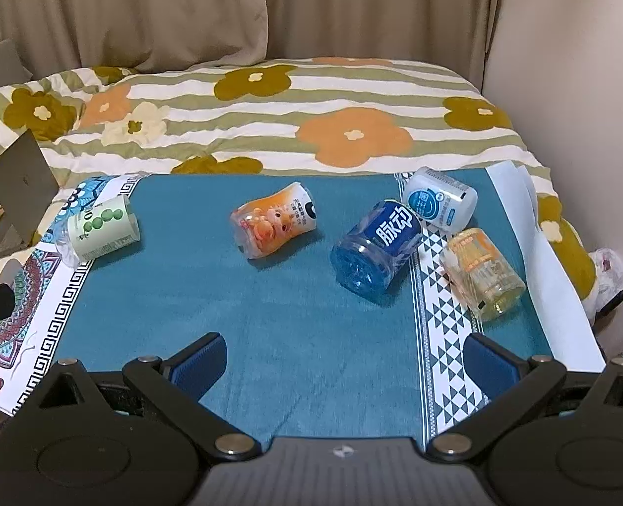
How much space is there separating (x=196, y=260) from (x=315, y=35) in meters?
1.284

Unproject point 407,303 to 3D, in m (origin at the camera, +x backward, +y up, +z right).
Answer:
(-0.367, -0.052, 0.098)

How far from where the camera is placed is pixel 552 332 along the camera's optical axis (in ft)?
0.923

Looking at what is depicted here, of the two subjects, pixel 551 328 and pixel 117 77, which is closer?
pixel 551 328

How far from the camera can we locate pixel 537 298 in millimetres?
314

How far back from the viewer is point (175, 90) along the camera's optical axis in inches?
44.53

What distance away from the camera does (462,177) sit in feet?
1.656

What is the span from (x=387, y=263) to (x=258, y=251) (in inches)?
5.30

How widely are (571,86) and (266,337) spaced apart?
3.356 ft

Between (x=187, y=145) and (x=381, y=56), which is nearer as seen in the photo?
(x=187, y=145)

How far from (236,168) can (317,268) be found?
1.728 feet

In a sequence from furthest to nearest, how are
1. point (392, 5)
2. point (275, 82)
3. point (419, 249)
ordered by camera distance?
1. point (392, 5)
2. point (275, 82)
3. point (419, 249)

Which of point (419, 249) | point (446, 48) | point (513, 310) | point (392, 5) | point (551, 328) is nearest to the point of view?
point (551, 328)

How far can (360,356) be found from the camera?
0.331 meters

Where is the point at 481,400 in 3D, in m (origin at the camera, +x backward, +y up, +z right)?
(-0.291, -0.134, 0.151)

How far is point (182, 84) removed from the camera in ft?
3.760

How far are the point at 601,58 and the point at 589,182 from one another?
34.2cm

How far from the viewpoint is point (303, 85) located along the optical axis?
1.077 meters

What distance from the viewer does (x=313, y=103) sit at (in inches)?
39.99

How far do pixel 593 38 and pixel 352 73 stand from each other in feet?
2.549

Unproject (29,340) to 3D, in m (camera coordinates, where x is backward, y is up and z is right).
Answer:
(-0.344, -0.105, -0.347)

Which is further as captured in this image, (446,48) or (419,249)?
(446,48)

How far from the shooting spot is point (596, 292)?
1.776 feet
